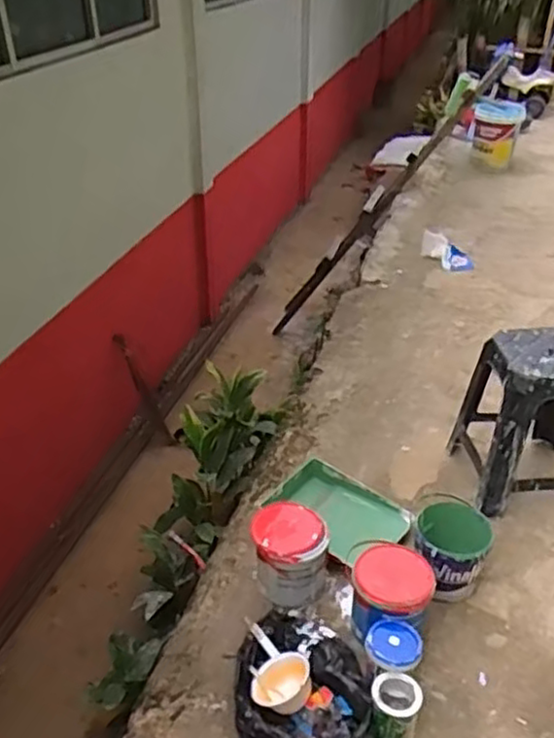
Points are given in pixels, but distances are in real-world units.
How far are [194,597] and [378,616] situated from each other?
0.522 m

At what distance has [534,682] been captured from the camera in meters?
1.572

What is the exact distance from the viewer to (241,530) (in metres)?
1.995

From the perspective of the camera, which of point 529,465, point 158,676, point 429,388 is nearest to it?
point 158,676

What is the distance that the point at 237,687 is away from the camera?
4.810ft

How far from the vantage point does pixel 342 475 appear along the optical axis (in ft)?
6.748

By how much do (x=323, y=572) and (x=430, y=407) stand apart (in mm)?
875

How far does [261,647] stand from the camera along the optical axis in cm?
156.2

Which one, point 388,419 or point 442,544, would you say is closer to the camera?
point 442,544

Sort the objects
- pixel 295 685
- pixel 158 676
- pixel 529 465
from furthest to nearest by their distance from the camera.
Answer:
1. pixel 529 465
2. pixel 158 676
3. pixel 295 685

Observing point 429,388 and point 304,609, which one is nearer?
point 304,609

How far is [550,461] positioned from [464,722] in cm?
104.4

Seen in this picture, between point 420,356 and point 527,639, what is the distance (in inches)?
50.84

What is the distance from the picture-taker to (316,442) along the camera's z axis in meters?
2.266

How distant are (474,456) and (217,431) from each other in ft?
3.092

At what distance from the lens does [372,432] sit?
2338 mm

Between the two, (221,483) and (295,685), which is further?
(221,483)

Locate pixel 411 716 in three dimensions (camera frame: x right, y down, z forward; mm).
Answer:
(271, 700, 1366)

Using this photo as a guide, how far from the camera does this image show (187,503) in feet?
8.701

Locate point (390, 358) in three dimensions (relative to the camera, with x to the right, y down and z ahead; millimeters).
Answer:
(444, -38, 2751)

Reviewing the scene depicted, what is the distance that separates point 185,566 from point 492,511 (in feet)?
3.541

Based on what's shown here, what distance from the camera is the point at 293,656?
4.955 ft

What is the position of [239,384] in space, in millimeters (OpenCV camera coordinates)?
(-160, 69, 2914)
